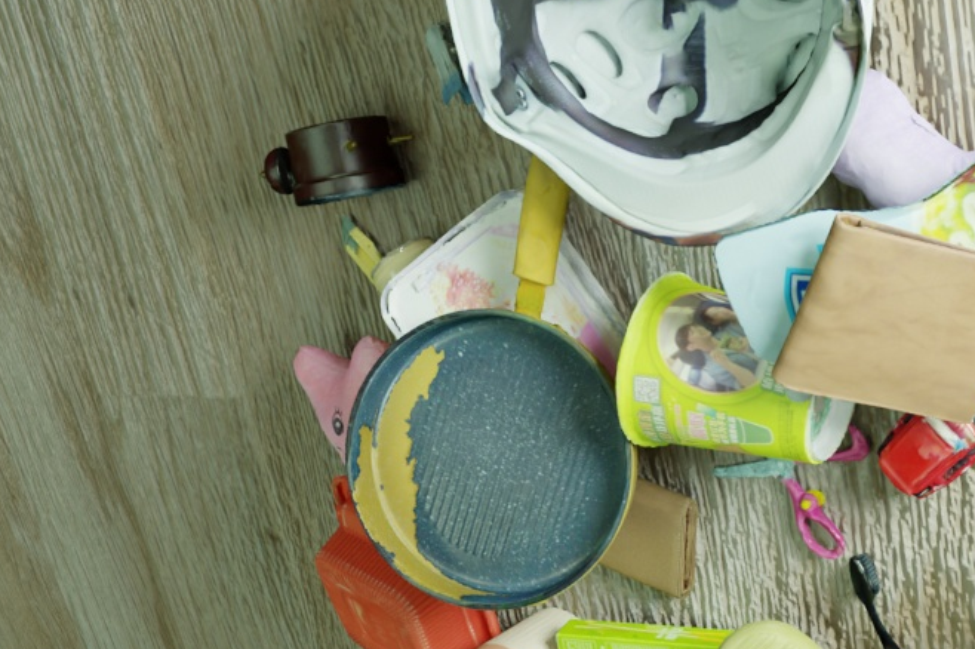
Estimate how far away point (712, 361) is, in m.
0.78
